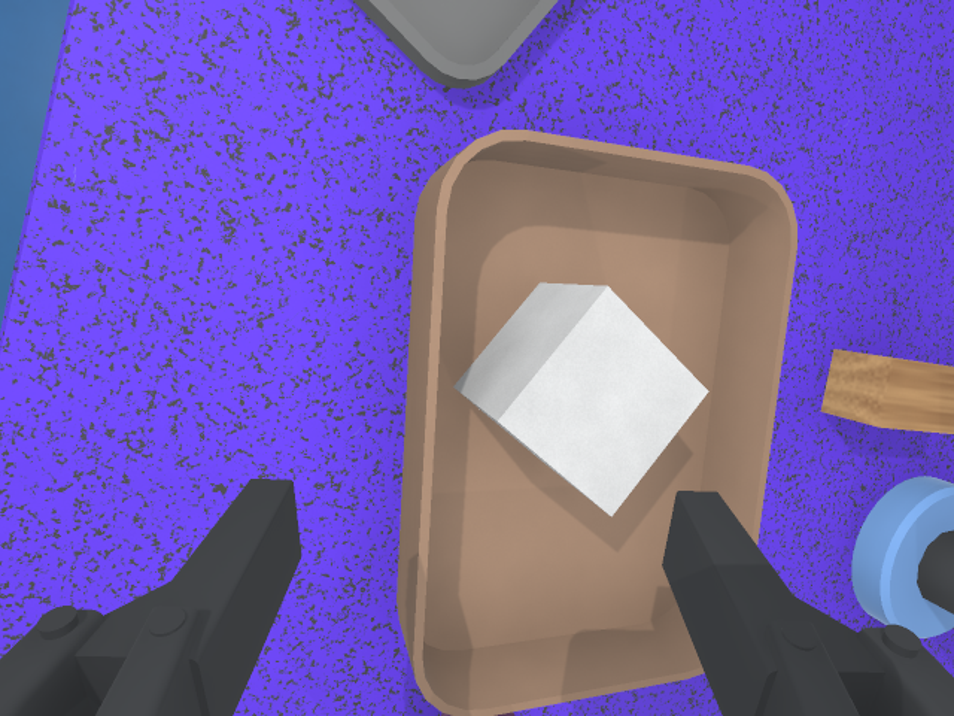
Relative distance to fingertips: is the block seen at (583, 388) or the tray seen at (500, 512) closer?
the block
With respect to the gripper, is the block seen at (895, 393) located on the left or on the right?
right
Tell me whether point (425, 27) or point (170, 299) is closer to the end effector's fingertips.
point (170, 299)
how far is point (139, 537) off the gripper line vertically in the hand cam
down by 5.8cm
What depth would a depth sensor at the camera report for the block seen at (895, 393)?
26.6cm
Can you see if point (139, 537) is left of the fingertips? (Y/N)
Y
